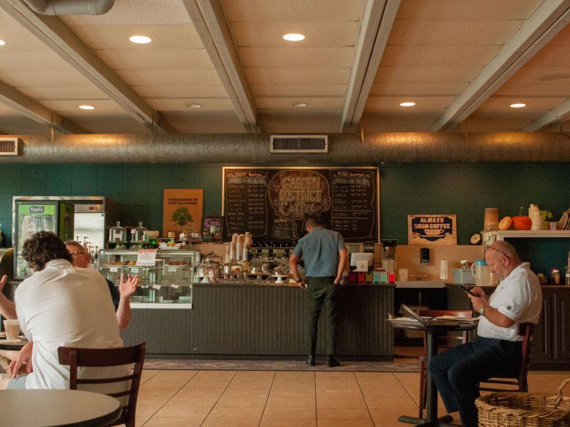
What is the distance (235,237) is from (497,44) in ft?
14.0

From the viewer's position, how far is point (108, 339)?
3.14m

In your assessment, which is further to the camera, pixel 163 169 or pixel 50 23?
pixel 163 169

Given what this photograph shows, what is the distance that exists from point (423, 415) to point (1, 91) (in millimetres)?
5399

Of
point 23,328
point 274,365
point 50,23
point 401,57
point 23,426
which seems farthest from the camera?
point 274,365

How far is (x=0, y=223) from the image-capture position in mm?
9195

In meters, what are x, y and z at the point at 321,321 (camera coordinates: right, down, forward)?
(0.43, 1.26, 7.23)

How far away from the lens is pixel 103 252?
770 centimetres

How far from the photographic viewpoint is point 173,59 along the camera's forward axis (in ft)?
19.3

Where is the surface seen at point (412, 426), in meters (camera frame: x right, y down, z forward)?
(0.95, 1.59, 4.61)

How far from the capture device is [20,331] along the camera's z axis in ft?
13.5

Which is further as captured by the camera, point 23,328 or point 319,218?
point 319,218

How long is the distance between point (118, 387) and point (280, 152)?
5007mm

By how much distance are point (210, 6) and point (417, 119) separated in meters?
4.72

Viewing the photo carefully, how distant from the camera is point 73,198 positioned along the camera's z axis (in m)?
8.52

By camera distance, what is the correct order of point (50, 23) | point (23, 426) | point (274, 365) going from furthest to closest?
point (274, 365), point (50, 23), point (23, 426)

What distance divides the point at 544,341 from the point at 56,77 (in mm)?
6085

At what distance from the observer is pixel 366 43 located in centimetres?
499

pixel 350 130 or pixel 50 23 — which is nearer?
pixel 50 23

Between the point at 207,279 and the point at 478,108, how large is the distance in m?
3.99

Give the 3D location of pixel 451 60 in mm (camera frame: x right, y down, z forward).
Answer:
(1560, -1434, 5796)

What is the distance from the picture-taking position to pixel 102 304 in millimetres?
3159

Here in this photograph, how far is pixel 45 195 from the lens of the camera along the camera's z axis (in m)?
9.23
